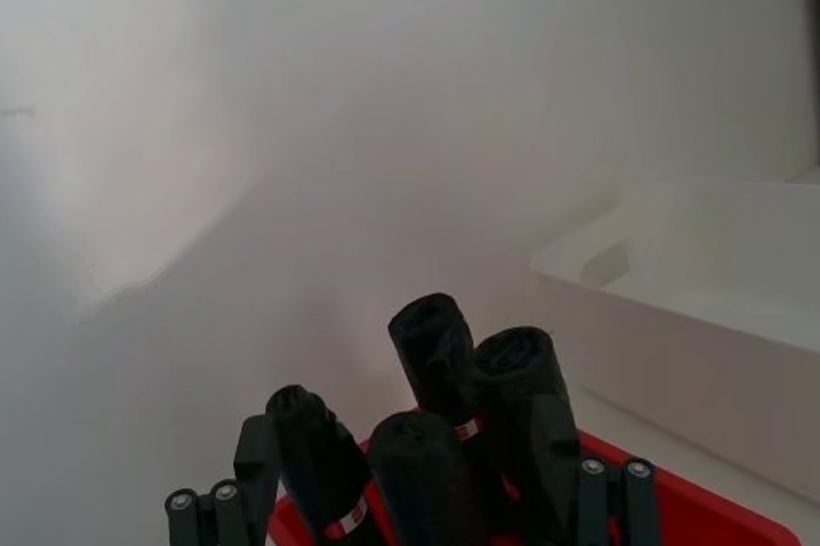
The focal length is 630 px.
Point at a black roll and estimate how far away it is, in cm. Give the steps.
Location: (416, 458)
Endpoints: (385, 504), (468, 474)
Size in the image = √((468 - 385)² + (504 - 474)²) = 88 px
Actual size ≈ 3.6 cm
Distance = focal length × actual size / size in the image = 630 × 3.6 / 88 = 25.8 cm
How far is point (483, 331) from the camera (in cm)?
57.8
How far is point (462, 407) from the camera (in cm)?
36.4
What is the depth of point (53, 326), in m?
0.414
